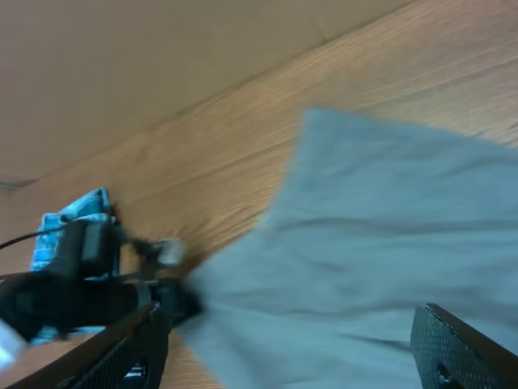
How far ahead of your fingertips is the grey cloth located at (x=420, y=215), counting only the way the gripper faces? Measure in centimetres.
34.0 cm

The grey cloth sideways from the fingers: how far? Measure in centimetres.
Right 17.2 cm

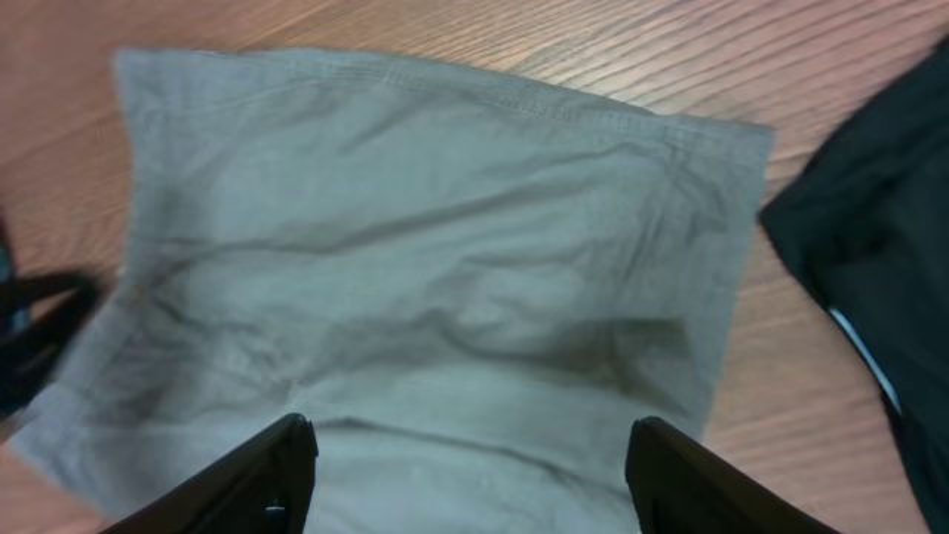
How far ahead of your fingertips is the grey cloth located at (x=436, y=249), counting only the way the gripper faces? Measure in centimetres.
26.9 cm

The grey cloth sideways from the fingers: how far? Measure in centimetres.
Left 2.8 cm

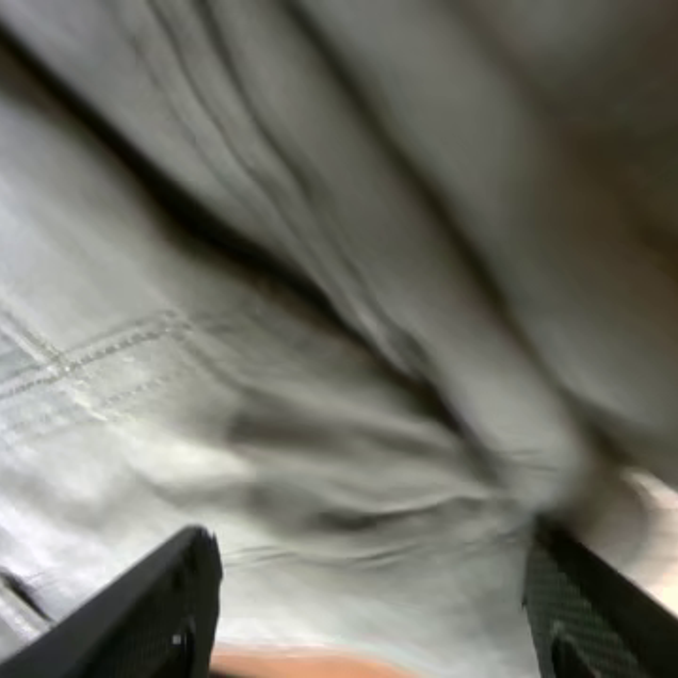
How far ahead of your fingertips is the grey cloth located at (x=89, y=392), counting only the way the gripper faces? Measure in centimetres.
5.6 cm

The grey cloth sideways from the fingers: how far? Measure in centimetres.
Left 6.9 cm

